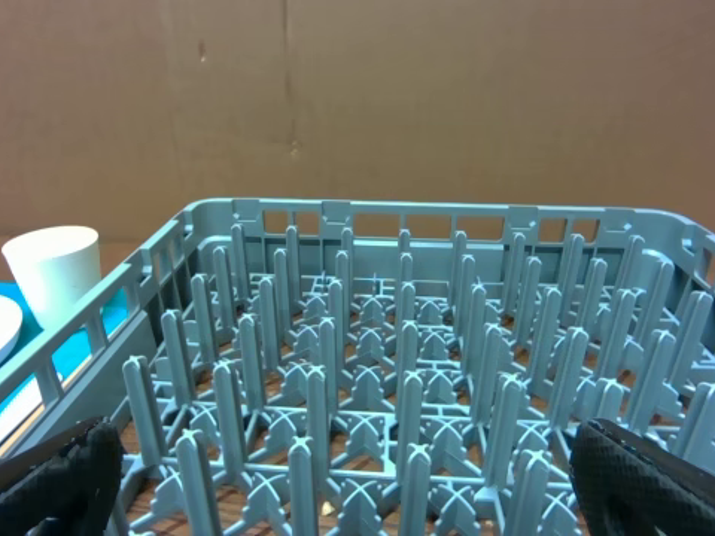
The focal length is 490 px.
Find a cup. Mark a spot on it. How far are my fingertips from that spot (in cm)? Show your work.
Where the fingertips would meet: pixel (344, 443), depth ≈ 9.5 cm
Cup: pixel (49, 255), depth ≈ 45.0 cm
Ahead = object depth − fingertip depth = 45.0 − 9.5 = 35.5 cm
Right of the fingertips ≈ -27.7 cm
Down from the fingertips ≈ -4.5 cm
Total distance = √(ahead² + right² + down²) = √(35.5² + (-27.7)² + (-4.5)²) = 45.3 cm
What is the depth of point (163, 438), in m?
0.311
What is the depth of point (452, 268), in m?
0.506
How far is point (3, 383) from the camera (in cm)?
24.3
